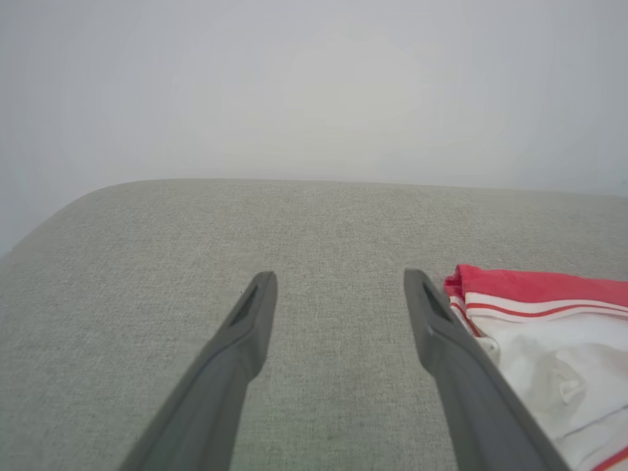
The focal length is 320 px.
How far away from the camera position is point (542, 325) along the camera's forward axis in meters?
0.18

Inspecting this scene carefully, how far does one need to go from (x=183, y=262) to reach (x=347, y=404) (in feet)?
0.58

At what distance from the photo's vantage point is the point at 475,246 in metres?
0.27

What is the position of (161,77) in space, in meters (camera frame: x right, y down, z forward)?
(-0.230, -0.241, 0.493)

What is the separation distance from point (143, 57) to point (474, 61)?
0.50m

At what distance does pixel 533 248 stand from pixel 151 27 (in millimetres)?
559

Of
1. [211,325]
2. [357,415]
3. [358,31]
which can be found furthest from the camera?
[358,31]

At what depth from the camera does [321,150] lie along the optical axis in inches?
21.73

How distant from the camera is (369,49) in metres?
0.46

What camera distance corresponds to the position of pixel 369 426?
0.17 metres

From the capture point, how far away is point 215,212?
34.5 cm

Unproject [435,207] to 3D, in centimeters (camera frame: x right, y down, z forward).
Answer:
(13.1, -3.2, 33.6)

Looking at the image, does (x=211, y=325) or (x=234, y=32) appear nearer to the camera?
(x=211, y=325)

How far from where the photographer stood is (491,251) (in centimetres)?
26.7

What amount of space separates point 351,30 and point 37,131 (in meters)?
0.53

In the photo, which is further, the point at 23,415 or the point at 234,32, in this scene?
the point at 234,32

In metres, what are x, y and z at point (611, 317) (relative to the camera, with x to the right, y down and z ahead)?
(0.182, 0.051, 0.177)

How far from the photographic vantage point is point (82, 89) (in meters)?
0.50

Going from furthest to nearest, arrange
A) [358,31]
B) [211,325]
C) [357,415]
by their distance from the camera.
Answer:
[358,31]
[211,325]
[357,415]

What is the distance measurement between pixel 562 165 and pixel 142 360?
0.70 meters

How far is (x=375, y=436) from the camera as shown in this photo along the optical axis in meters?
0.16

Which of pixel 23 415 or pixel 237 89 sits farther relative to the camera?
pixel 237 89

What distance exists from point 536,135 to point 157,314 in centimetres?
62.5
